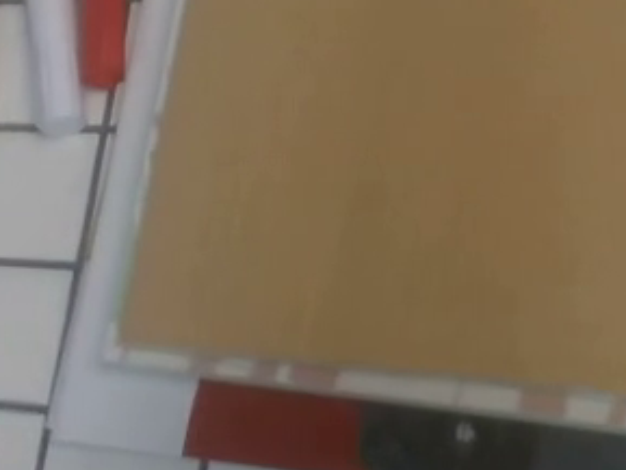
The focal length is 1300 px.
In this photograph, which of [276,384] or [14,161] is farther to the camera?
[14,161]

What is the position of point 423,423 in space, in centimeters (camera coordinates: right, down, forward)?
(2.5, 4.4, 30.1)

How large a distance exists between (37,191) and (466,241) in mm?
135

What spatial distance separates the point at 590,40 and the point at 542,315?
0.206 ft

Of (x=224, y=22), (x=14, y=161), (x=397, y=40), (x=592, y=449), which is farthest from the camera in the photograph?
(x=14, y=161)

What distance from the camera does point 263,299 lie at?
317 millimetres

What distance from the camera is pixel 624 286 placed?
10.76 inches

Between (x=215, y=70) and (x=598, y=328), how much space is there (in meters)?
0.12

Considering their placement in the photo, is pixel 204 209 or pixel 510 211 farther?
pixel 204 209

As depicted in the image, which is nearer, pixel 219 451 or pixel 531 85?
pixel 531 85

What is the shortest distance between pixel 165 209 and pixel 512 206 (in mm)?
96

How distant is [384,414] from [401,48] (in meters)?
0.09

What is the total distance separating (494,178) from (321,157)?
0.05 metres

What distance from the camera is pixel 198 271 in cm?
32.8

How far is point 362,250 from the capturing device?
0.30m

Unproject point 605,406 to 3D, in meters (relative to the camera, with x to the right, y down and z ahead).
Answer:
(0.063, 0.037, 0.278)

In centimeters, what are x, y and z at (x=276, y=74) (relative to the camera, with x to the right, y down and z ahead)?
(-0.9, -4.0, 32.6)

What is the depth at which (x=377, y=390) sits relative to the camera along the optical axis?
0.30 metres

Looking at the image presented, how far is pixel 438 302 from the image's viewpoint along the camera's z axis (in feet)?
0.96

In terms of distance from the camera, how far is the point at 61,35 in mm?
368

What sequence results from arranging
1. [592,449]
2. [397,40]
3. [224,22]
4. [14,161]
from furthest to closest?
[14,161], [224,22], [397,40], [592,449]

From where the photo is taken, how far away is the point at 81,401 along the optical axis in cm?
34.4

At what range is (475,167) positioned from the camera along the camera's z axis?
29.4 centimetres
